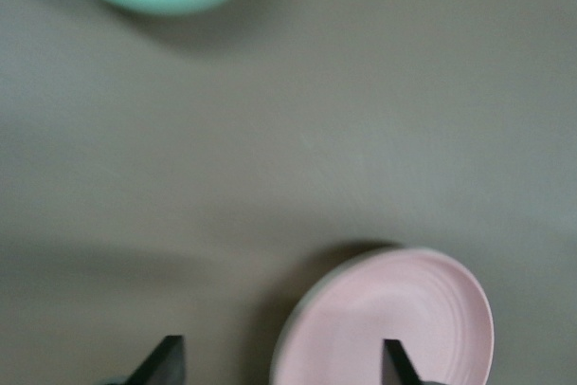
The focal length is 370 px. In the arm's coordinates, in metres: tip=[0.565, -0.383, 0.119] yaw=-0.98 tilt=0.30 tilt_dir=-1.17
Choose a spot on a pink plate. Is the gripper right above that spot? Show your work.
Pink plate: at (418, 298)
Spot straight below the gripper: (248, 286)
Error right in the image ≈ 0.131 m
Error up in the image ≈ -0.018 m
Image right, in the arm's axes = (cos(yaw), sin(yaw)) = (cos(-0.98), sin(-0.98)) = (0.557, -0.830)
Image up, in the arm's axes = (-sin(yaw), cos(yaw)) = (0.830, 0.557)
Move = error right · image right + error up · image up = 0.131 · (0.557, -0.830) + (-0.018) · (0.830, 0.557) = (0.058, -0.119) m
Goal = tip + move = (0.565, -0.383) + (0.058, -0.119) = (0.623, -0.502) m
Distance to move = √(0.058² + (-0.119)²) = 0.132 m
Lined up (within 0.02 m)? 0.132 ≥ 0.02, so no
